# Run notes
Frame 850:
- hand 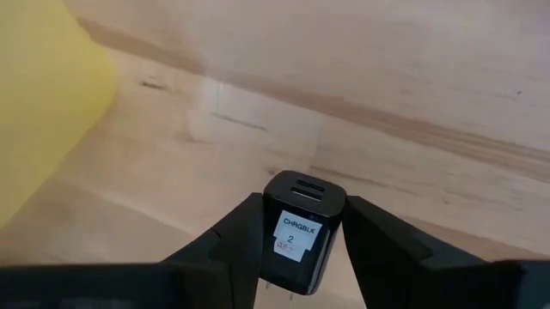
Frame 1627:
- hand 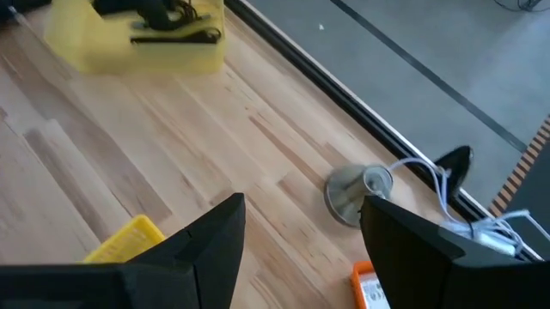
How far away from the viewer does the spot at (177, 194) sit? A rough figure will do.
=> 40 cm
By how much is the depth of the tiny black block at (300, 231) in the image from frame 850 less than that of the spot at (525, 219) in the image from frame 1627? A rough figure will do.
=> 35 cm
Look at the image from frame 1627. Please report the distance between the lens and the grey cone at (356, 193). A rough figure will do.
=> 39 cm
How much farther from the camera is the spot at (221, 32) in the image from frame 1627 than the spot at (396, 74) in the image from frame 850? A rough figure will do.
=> 37 cm
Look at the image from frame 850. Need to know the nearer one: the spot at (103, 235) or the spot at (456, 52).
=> the spot at (456, 52)
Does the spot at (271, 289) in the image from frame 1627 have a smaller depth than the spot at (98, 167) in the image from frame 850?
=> no
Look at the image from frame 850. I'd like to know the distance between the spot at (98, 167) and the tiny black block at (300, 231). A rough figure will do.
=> 14 cm
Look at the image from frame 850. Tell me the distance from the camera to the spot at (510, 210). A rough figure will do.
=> 12 cm
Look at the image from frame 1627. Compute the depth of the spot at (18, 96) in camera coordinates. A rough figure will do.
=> 43 cm
